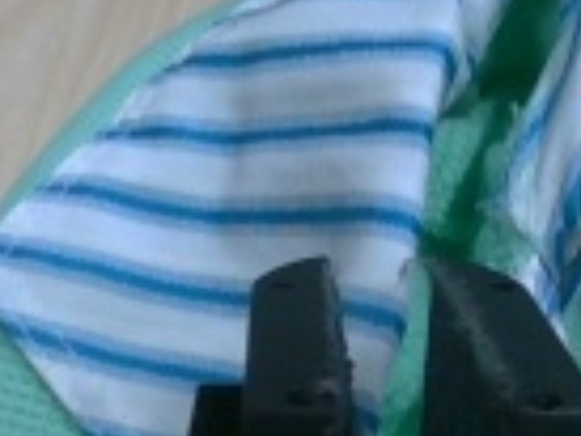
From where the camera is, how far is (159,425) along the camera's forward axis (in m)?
0.15

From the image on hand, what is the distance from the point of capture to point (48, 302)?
6.19 inches

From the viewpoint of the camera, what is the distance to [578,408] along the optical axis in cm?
7.0

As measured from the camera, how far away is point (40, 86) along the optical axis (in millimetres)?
239

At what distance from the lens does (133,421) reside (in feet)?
0.48

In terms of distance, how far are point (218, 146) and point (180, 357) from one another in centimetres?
3.7

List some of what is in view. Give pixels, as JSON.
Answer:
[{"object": "striped cloth", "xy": [337, 175]}]

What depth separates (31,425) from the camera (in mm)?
152

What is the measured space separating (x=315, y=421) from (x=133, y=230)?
0.310 ft

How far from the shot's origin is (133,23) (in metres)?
0.25

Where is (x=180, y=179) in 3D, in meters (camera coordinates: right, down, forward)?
(-0.019, -0.006, 0.162)

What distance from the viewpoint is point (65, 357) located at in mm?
152

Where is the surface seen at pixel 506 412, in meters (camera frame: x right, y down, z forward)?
(0.017, 0.015, 0.070)
